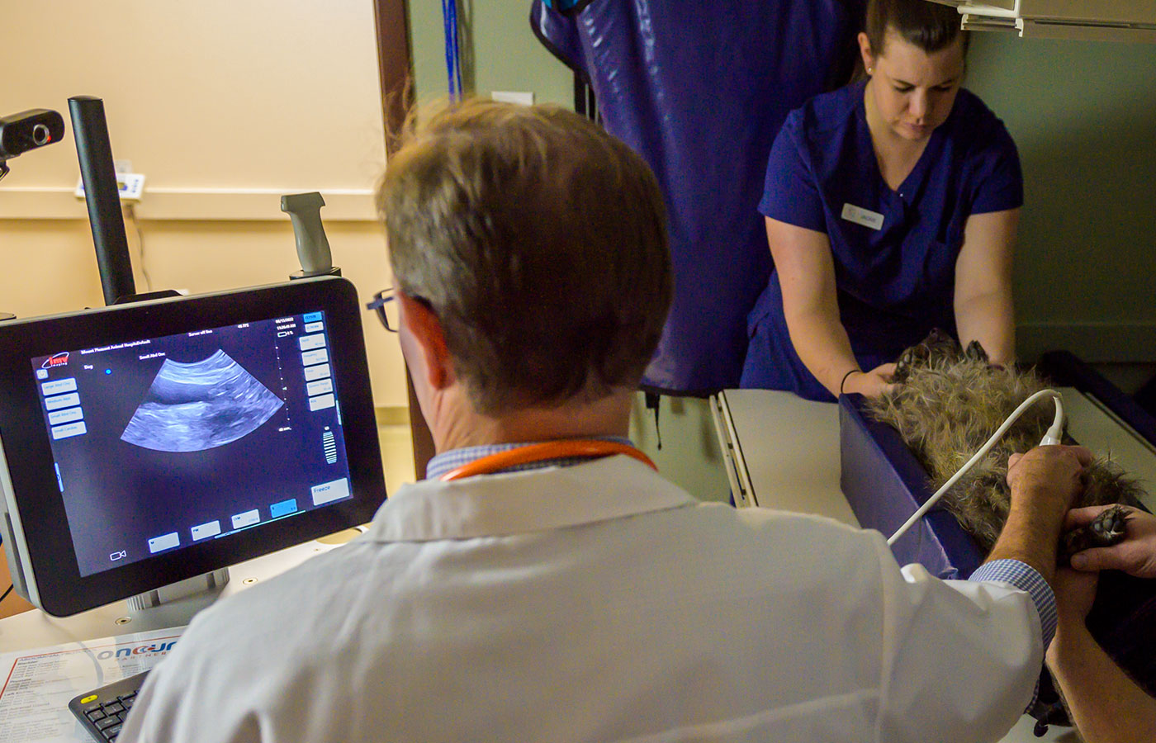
Estimate depth: the scruffy gray dog located at column 965, row 421. Use metres. -> 1.26
Tell me the width of the electrical cord located at column 986, row 447 in the real world. Use metres. -> 0.01
